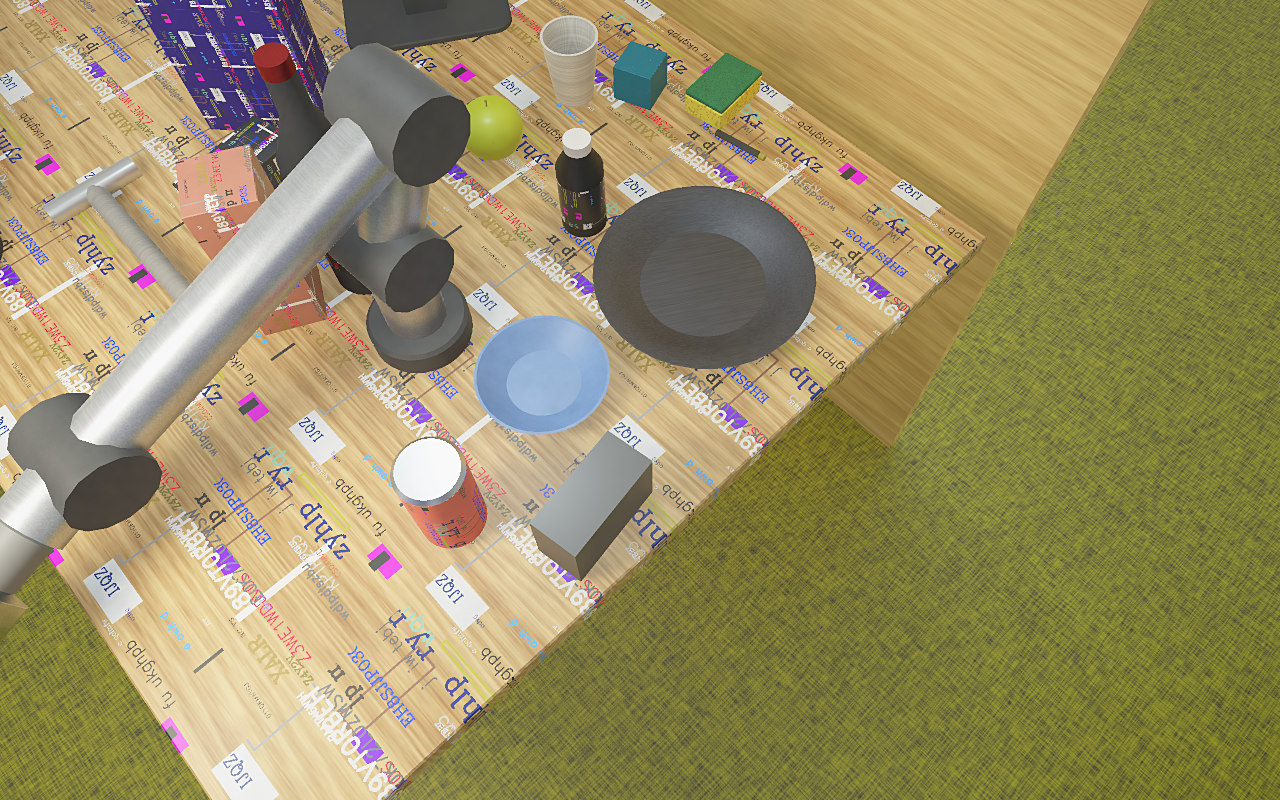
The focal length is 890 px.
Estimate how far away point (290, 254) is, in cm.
73.3
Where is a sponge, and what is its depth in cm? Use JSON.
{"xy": [722, 90], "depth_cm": 109.5}
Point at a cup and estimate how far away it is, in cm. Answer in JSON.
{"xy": [571, 68], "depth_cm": 106.4}
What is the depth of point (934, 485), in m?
1.598
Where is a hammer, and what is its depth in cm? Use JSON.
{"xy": [118, 220], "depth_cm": 101.9}
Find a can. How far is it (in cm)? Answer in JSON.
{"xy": [439, 491], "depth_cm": 75.9}
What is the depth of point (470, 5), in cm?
120.5
